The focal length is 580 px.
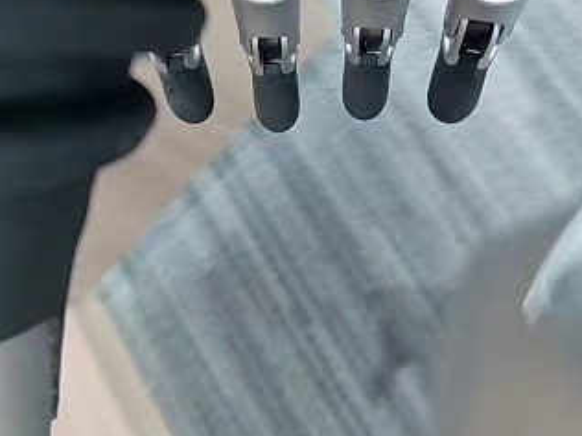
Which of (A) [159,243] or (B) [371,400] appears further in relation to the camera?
(A) [159,243]

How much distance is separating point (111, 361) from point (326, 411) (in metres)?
0.25

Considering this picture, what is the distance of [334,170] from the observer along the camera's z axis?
66.9 cm

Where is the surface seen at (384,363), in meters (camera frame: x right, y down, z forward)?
(0.099, 0.157, 0.628)

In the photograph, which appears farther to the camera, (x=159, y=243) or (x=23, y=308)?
(x=159, y=243)

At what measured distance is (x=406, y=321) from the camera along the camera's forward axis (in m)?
0.63

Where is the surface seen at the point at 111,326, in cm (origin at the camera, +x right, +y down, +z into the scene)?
(-21.9, 13.2, 68.8)

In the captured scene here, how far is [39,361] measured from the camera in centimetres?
6.9

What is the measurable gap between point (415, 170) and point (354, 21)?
50.4 cm

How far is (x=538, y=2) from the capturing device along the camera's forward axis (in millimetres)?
643

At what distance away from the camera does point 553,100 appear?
62.6cm

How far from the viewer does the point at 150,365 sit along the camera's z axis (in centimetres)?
69.1

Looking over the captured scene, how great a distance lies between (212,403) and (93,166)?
2.130ft

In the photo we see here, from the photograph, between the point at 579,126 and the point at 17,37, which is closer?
the point at 17,37

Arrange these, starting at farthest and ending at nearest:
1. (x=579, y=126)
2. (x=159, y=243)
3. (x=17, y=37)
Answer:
(x=159, y=243) → (x=579, y=126) → (x=17, y=37)

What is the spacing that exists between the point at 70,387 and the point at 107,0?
668mm

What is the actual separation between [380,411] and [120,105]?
612mm

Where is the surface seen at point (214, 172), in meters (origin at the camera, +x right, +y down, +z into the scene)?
(-0.094, -0.056, 0.703)

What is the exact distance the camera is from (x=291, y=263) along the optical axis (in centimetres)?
66.7

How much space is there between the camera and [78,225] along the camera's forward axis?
6.8cm

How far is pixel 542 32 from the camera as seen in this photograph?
638mm

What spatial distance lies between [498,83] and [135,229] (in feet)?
1.39

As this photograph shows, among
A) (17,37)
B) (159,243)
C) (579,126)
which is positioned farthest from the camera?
(159,243)
